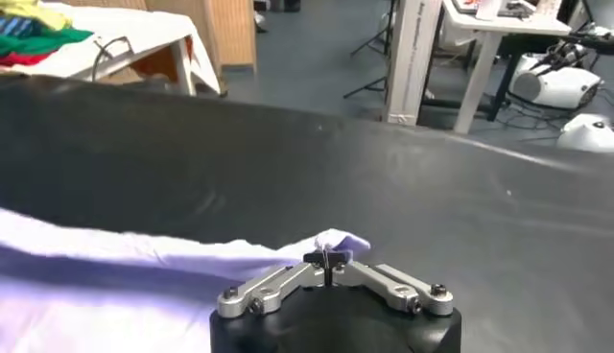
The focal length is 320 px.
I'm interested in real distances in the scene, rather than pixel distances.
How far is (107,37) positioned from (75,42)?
0.088 meters

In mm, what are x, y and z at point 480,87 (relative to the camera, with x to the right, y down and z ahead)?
(707, -390, 1296)

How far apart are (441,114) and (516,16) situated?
120.5 cm

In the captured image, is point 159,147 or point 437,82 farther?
point 437,82

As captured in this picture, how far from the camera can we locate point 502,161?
1.514 feet

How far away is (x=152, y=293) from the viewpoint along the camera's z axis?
0.293 metres

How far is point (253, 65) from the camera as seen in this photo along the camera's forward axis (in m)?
2.747

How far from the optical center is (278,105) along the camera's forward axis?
7.781ft

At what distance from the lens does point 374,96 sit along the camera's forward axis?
248.9 cm

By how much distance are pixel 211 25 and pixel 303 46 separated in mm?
1505

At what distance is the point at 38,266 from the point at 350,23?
4472mm

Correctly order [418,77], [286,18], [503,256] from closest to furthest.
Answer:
1. [503,256]
2. [418,77]
3. [286,18]

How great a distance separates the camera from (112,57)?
84.2 cm

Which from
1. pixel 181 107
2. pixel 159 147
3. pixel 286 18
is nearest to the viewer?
pixel 159 147

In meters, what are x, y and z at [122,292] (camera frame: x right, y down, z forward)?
(-0.175, 0.103, 0.294)

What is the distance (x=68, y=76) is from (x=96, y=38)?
224 mm

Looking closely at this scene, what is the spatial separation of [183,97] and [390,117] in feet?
2.886

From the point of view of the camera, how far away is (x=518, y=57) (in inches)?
74.35

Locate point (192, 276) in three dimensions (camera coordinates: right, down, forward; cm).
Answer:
(-11.3, 9.2, 30.6)

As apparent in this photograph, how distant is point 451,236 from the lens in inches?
14.02

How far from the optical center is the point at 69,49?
821mm

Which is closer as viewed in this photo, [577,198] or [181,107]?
[577,198]
